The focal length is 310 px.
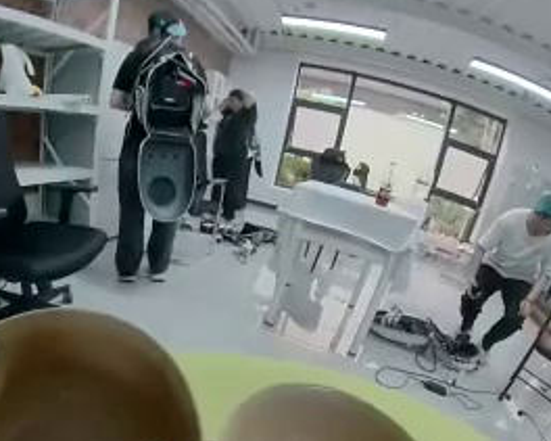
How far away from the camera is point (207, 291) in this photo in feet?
6.571

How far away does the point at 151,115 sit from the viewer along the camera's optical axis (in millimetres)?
1637

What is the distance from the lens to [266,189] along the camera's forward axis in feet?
18.482

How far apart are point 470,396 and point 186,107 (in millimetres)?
2269

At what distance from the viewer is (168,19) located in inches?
65.10

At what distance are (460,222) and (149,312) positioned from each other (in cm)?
544.6

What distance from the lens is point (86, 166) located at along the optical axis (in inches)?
77.78

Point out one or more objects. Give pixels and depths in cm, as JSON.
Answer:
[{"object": "bowl wall", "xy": [59, 391], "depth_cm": 10.3}]

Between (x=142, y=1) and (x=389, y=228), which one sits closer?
(x=389, y=228)

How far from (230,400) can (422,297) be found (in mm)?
3388

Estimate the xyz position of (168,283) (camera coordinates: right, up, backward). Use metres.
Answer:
(-0.698, -0.403, -1.974)

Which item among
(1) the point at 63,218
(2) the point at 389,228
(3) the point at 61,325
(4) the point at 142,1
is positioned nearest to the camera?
(3) the point at 61,325

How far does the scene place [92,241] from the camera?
1126mm

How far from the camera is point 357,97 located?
17.598ft

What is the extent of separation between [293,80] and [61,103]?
14.456ft

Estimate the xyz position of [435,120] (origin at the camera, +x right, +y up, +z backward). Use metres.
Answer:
(2.604, 1.656, -5.232)

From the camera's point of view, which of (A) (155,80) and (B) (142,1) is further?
(B) (142,1)

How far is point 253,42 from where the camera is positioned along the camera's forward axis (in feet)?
16.934
